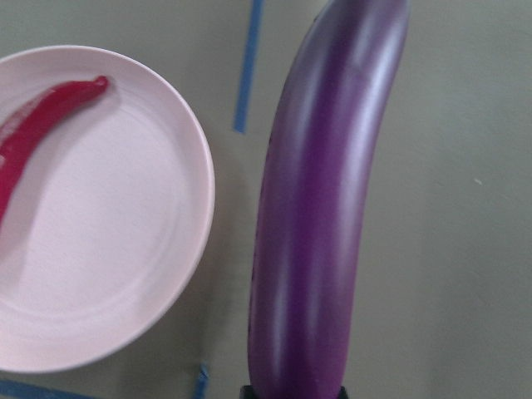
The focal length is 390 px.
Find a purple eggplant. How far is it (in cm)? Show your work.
Position in the image: (324, 208)
Edges: (261, 188), (364, 205)
Size in pixels = √((364 - 261)² + (205 - 188)²) = 104 px
True size ≈ 2.9 cm
Depth = focal length · true size / size in pixels = 390 · 2.9 / 104 = 10.9 cm
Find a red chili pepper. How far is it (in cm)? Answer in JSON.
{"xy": [41, 125], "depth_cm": 27.4}
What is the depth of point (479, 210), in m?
0.276
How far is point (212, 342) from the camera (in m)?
0.255
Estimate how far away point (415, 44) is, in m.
0.312
